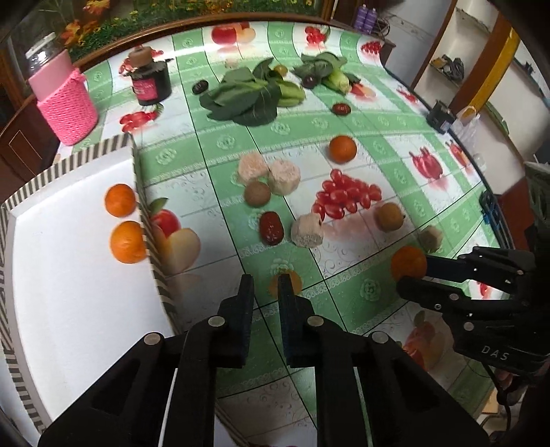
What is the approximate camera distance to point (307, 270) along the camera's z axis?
0.17 m

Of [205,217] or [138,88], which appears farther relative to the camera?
[138,88]

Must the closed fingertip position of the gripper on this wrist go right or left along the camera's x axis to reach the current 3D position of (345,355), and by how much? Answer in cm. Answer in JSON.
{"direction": "right", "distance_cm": 2.7}

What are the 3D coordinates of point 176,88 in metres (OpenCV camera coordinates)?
(-0.142, -0.218, 0.264)

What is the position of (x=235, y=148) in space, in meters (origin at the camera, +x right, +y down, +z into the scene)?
(-0.032, -0.082, 0.215)

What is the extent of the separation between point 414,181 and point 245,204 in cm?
22.8

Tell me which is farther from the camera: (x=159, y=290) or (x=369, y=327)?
(x=369, y=327)

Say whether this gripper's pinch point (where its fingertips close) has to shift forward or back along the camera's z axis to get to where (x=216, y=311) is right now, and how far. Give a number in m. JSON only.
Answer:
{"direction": "forward", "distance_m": 0.019}

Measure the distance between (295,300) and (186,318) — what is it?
98 mm

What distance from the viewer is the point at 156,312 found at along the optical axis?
140mm

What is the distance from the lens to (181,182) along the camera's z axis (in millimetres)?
192

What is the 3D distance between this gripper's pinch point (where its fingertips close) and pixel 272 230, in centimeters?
4.8

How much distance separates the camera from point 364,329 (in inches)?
5.99

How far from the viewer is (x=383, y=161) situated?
0.24 m

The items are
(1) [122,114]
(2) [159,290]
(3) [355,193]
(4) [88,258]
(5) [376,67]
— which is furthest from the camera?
(5) [376,67]

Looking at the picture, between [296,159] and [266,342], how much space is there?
0.18 metres

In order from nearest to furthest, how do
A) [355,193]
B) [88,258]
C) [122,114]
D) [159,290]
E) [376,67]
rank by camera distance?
[159,290]
[88,258]
[355,193]
[122,114]
[376,67]

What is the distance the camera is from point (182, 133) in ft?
0.72

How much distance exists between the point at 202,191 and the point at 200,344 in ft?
0.50

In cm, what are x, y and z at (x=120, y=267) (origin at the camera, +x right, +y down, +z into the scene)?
(-12.3, 3.6, 14.7)

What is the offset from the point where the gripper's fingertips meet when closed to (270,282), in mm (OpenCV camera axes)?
(4, 10, 33)

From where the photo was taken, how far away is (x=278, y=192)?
19.2 cm

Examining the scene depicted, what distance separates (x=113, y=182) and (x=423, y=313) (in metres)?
0.35

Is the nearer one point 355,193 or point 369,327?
point 369,327

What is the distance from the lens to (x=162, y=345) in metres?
0.06

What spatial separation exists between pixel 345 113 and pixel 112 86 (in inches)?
16.69

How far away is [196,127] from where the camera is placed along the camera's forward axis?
0.739ft
